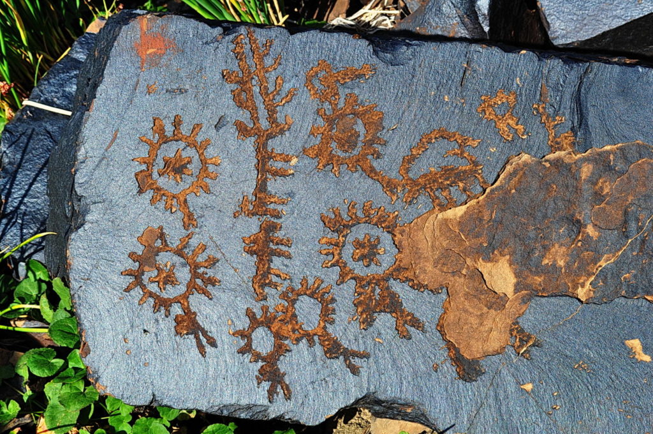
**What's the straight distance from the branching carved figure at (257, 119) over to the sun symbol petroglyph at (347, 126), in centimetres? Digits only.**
8.7

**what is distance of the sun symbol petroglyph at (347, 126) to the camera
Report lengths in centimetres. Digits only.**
84.4

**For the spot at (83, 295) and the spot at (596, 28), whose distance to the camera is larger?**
spot at (596, 28)

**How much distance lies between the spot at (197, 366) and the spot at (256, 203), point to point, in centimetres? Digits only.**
16.0

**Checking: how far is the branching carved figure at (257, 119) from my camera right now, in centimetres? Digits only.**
84.7

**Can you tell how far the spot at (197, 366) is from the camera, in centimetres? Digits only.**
79.9

